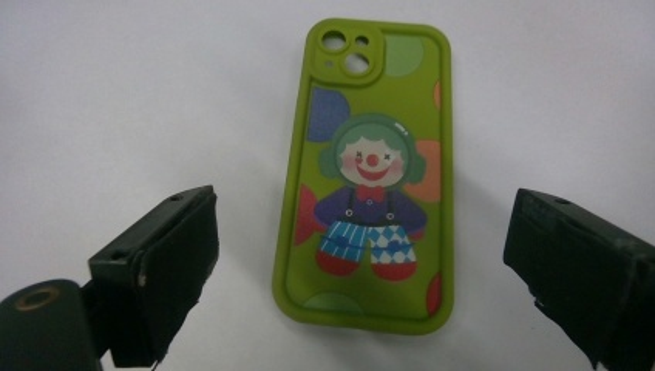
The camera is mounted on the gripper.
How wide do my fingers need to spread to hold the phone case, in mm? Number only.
74

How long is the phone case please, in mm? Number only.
150

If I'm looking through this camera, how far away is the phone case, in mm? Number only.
142

